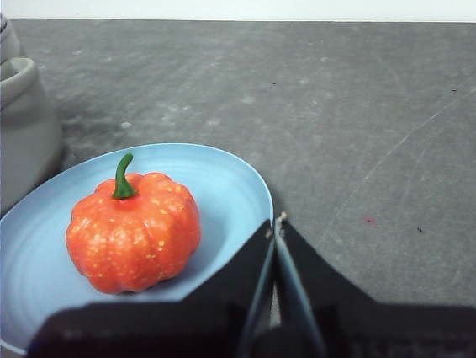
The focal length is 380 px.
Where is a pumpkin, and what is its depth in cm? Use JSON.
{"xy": [134, 229], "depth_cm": 22.4}
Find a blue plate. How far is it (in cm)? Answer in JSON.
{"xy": [227, 189], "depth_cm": 32.4}
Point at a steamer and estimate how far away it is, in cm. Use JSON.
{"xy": [26, 132], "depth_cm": 29.0}
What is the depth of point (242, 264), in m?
0.09
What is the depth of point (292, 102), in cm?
46.2
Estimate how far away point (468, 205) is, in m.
0.30
